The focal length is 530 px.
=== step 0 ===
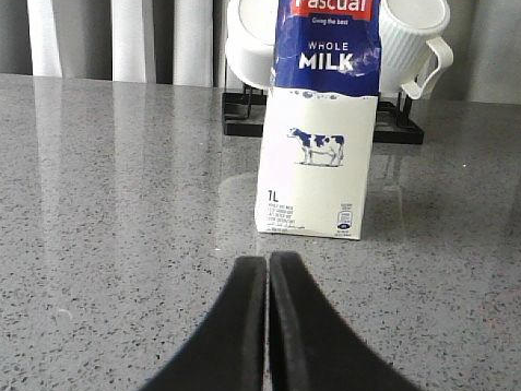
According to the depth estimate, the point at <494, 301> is 328 mm from the camera.
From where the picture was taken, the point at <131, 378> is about 255 mm away.
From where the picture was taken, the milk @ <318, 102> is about 330 mm away.
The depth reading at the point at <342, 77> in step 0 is 328 mm.
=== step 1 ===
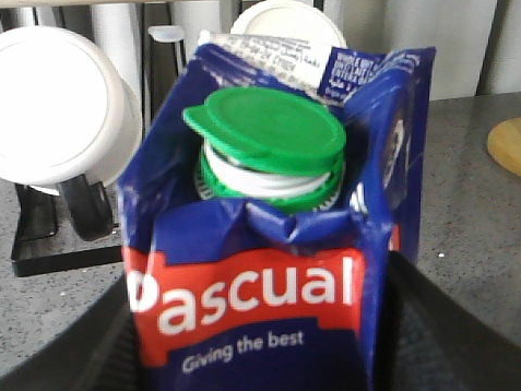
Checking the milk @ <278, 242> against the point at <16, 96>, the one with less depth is the milk @ <278, 242>.
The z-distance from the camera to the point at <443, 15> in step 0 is 513 mm.
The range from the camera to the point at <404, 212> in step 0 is 429 mm.
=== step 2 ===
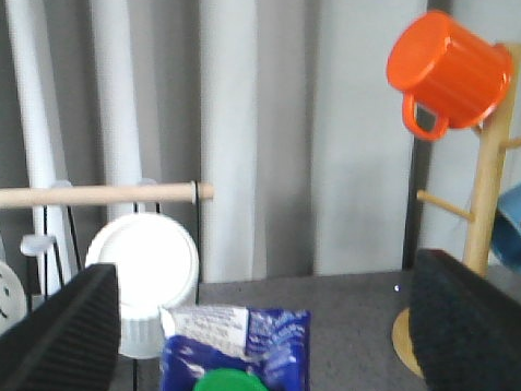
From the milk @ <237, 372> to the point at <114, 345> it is 111 mm.
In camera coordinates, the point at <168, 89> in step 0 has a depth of 721 mm.
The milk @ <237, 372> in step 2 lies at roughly 208 mm from the camera.
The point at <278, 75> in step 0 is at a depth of 330 mm.
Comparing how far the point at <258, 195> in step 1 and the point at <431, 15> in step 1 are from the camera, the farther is the point at <431, 15> in step 1.
